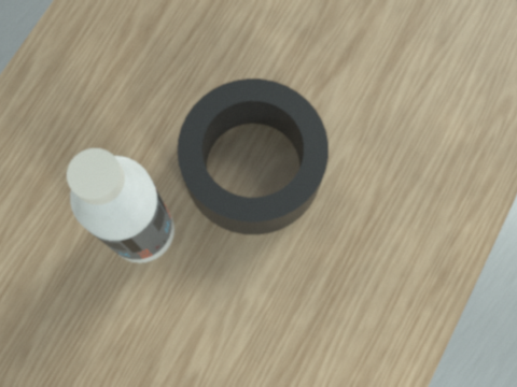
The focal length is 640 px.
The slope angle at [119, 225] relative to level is 67°.
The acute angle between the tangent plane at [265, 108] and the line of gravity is 1°.
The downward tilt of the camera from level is 75°.
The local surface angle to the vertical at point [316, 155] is 90°.
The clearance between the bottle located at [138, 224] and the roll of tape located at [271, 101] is 2.0 cm.
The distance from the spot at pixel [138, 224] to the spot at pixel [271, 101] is 15.1 cm.
